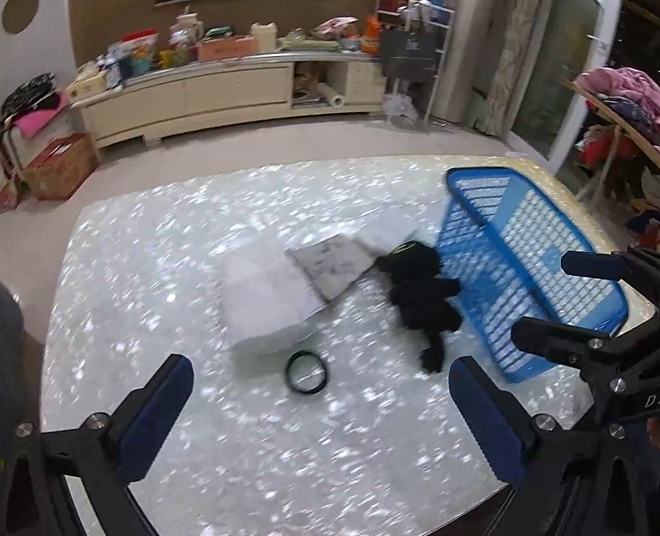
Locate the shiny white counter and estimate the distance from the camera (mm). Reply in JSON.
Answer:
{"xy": [196, 456], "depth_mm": 227}

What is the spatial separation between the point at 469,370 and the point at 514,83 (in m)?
2.393

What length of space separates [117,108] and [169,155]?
0.404 m

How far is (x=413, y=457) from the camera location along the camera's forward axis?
25.1 centimetres

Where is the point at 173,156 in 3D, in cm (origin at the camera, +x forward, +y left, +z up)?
(127.9, 76.7, 55.2)

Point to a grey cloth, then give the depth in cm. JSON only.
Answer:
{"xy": [332, 265], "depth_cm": 38.0}

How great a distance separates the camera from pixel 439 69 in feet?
5.003

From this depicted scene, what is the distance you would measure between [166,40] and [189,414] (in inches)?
65.49

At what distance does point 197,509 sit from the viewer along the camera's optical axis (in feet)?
0.632

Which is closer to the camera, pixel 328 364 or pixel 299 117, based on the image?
pixel 328 364

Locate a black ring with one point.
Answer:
(307,373)

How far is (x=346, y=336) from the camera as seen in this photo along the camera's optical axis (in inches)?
13.05

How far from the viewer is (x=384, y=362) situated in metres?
0.316

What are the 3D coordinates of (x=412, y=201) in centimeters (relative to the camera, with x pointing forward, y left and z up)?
(50.3, -14.3, 11.5)

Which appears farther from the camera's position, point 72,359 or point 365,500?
point 72,359

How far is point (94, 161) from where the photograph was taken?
1169 mm

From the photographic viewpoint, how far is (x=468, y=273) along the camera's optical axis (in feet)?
1.106

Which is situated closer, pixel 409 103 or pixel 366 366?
pixel 366 366

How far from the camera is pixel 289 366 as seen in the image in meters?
0.296

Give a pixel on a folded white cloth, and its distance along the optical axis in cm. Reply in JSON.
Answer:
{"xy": [265, 292], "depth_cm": 31.5}

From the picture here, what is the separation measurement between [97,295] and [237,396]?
239 mm
